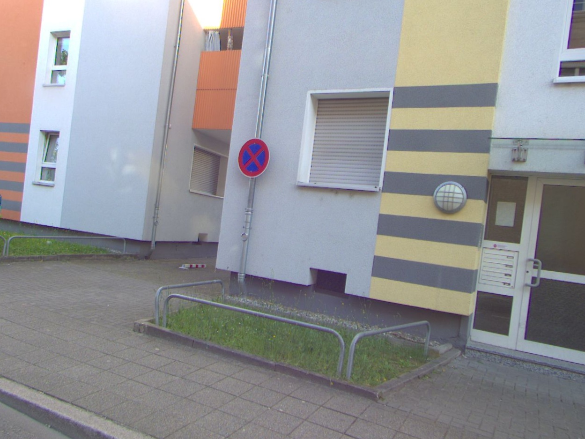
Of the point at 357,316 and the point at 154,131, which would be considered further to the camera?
the point at 154,131

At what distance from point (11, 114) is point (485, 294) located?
45.5 ft

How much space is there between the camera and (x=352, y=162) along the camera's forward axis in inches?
273

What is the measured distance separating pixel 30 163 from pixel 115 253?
4.41 metres

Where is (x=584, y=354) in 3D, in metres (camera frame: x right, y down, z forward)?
(3.44, 1.55, 5.72)

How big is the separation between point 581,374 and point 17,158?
14375mm

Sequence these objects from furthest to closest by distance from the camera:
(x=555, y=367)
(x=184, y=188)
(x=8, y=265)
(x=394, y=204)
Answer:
(x=184, y=188) > (x=8, y=265) > (x=394, y=204) > (x=555, y=367)

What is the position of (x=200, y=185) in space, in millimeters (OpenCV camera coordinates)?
(-2914, -1040, 14485)

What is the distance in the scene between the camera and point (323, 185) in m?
7.12

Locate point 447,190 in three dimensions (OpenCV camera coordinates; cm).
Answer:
(194, -34, 599)

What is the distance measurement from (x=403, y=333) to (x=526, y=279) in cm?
164

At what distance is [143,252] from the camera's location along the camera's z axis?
39.0 ft

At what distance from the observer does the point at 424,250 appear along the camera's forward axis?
6.16 metres

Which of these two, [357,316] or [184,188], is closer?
[357,316]

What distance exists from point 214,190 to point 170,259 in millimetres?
3179

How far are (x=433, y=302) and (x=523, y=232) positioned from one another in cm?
140

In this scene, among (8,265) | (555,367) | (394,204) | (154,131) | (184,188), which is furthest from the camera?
(184,188)

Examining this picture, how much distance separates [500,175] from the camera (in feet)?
20.4

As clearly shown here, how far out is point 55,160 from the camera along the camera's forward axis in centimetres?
1326

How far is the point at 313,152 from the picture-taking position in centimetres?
723

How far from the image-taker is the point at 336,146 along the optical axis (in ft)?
23.1

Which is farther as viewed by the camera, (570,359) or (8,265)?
(8,265)

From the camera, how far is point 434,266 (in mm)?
6039
